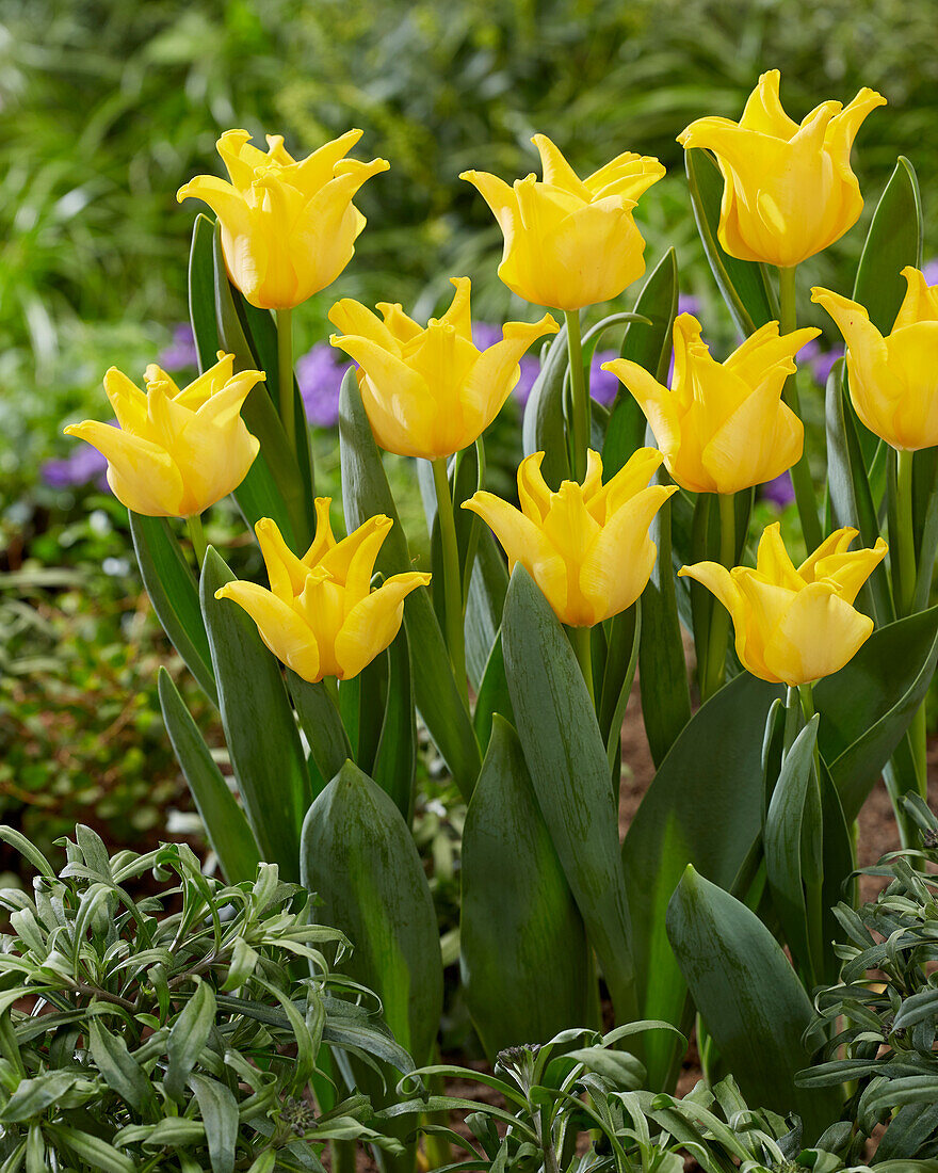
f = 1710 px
What gripper opening do I need for the yellow crown tulip located at (431, 373) in mm? Just the number.
Answer: 69
